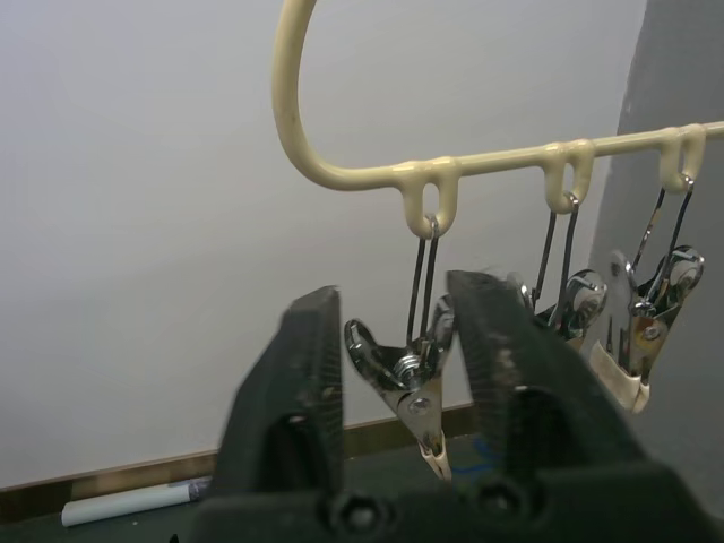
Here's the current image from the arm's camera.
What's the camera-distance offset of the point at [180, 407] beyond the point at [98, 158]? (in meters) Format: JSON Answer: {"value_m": 0.195}
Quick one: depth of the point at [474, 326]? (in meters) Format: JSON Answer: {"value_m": 0.081}
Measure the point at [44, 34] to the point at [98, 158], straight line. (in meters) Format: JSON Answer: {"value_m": 0.149}
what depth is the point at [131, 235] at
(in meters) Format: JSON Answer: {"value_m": 0.644}
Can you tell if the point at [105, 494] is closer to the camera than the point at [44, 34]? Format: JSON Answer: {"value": false}
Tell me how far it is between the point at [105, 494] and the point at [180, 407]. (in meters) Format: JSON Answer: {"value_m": 0.251}
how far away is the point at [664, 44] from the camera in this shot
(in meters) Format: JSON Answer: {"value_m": 0.660}
